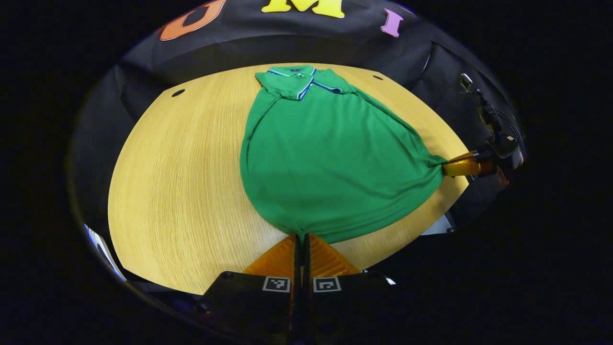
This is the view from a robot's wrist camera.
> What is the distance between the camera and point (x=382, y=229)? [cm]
That's 16.6 cm.
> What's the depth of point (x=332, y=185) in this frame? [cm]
Close to 18.7 cm.
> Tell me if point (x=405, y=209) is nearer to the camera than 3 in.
No.
